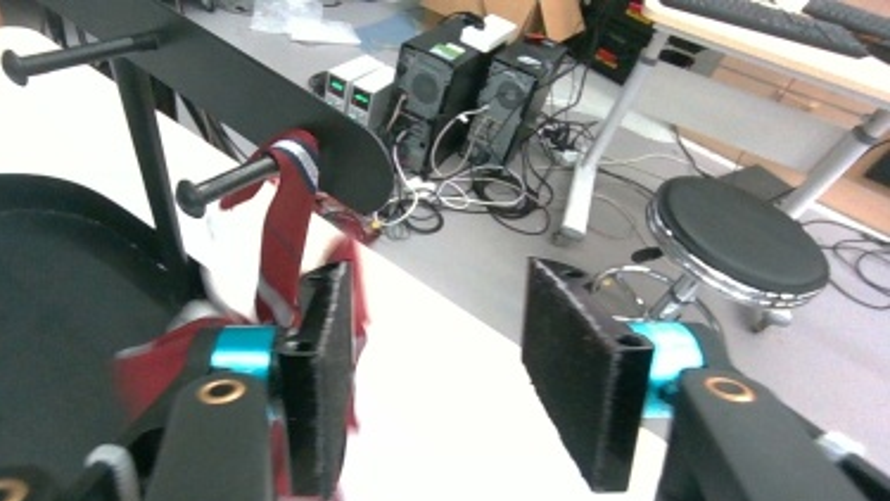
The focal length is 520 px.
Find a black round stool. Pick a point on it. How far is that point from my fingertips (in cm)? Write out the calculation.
Where the fingertips would meet: at (427, 314), depth ≈ 11.2 cm
Black round stool: at (739, 243), depth ≈ 90.7 cm
Forward = object depth − fingertip depth = 90.7 − 11.2 = 79.5 cm
Right of the fingertips ≈ 61.6 cm
Down from the fingertips ≈ -7.9 cm
Straight-line distance = √(forward² + right² + down²) = √(79.5² + 61.6² + (-7.9)²) = 100.9 cm
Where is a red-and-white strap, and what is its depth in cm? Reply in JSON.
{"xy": [281, 224], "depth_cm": 11.1}
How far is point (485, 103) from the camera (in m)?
1.557
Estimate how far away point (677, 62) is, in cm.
203.0
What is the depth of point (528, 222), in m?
1.575
